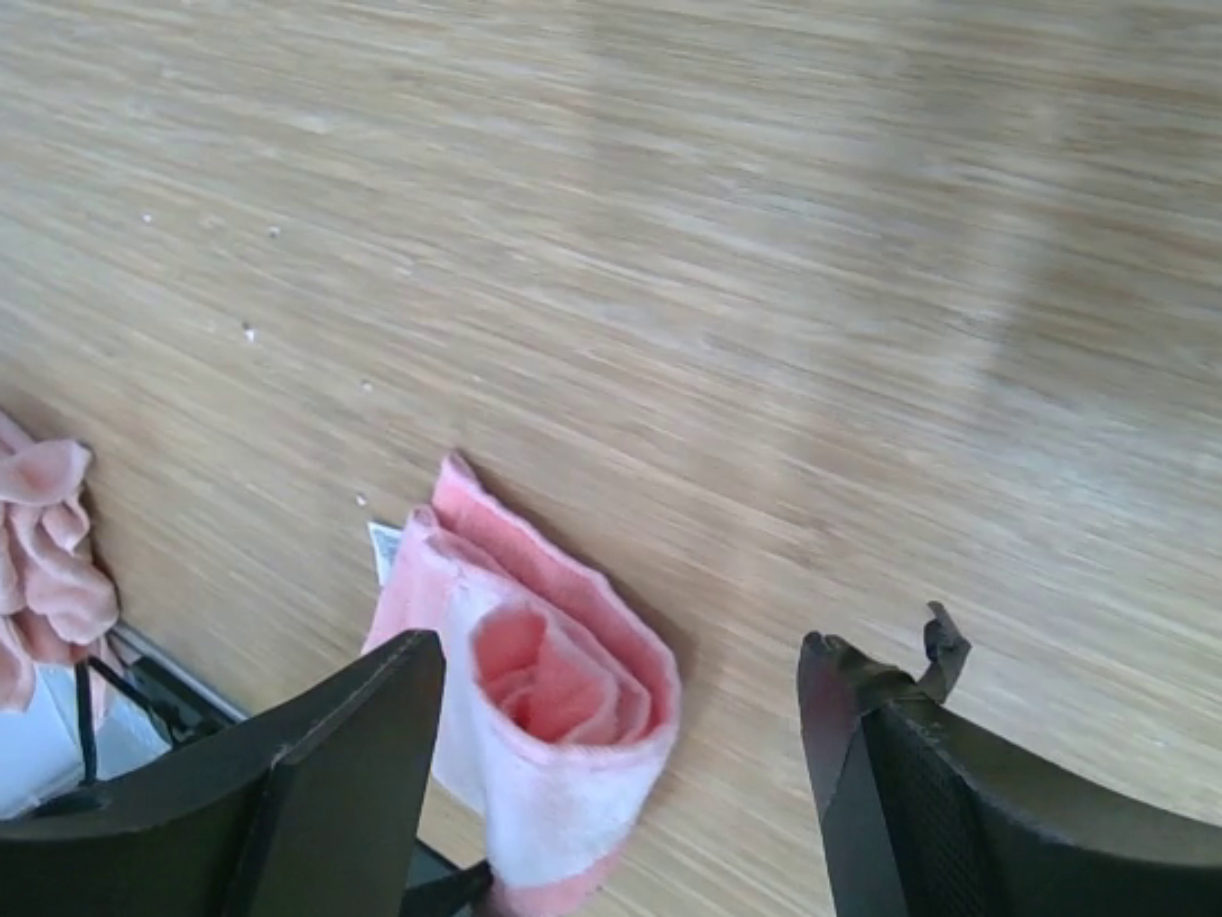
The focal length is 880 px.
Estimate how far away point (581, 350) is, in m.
0.245
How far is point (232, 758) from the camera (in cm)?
8.8
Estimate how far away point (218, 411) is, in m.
0.378
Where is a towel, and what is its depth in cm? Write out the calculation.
Position in the image: (557, 734)
Endpoints: (441, 472), (611, 868)
Span in the image = √((611 − 441)² + (868 − 472)²) = 431 px
Physical span ≈ 14.8 cm
Distance from the camera = focal length × physical span ÷ span in the image = 880 × 14.8 ÷ 431 = 30.2 cm
